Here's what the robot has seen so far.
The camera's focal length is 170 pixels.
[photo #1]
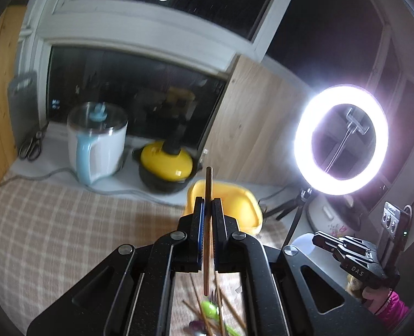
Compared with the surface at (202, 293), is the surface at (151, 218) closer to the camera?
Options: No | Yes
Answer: No
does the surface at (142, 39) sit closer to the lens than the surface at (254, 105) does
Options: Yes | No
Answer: Yes
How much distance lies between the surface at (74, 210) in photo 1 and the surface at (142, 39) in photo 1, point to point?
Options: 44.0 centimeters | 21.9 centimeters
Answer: 44.0 centimeters
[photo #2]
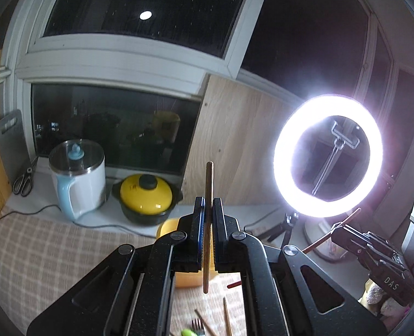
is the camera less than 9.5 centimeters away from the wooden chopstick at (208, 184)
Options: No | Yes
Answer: No
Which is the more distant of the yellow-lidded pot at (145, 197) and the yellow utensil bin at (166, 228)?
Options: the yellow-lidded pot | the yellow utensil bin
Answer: the yellow-lidded pot
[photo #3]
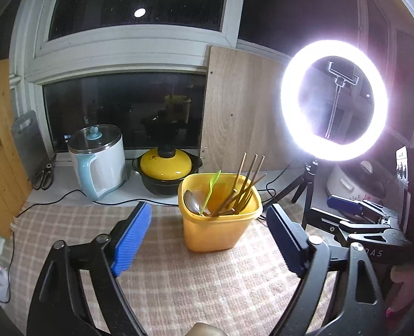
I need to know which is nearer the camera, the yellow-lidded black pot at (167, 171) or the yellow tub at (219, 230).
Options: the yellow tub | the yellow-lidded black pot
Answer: the yellow tub
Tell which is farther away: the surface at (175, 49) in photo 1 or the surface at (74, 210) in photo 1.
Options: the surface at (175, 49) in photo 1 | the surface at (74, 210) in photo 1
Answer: the surface at (175, 49) in photo 1
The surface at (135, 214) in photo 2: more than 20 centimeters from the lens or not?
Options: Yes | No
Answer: Yes
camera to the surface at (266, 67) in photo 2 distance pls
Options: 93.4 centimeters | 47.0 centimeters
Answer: 47.0 centimeters
